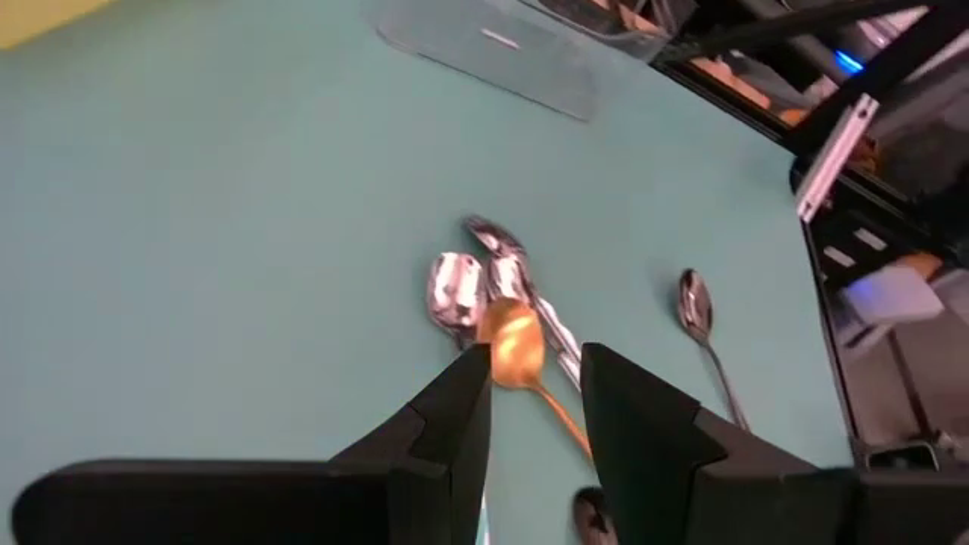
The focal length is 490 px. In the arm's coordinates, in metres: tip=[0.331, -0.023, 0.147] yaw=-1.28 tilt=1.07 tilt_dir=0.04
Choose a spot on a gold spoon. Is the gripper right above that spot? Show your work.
Gold spoon: pixel (514, 345)
Going straight down, the gripper lands at: (372, 509)
Offset right in the picture ≈ 0.060 m
Offset up in the picture ≈ 0.084 m
Picture right, in the arm's axes = (cos(yaw), sin(yaw)) = (cos(-1.28), sin(-1.28)) = (0.287, -0.958)
Picture up, in the arm's axes = (-sin(yaw), cos(yaw)) = (0.958, 0.287)
Move = offset right × picture right + offset up × picture up = 0.060 × (0.287, -0.958) + 0.084 × (0.958, 0.287) = (0.098, -0.033) m
Target = tip + move = (0.331, -0.023) + (0.098, -0.033) = (0.429, -0.056) m
Distance to move = √(0.098² + (-0.033)²) = 0.103 m
Lined up (within 0.02 m)? 0.103 ≥ 0.02, so no
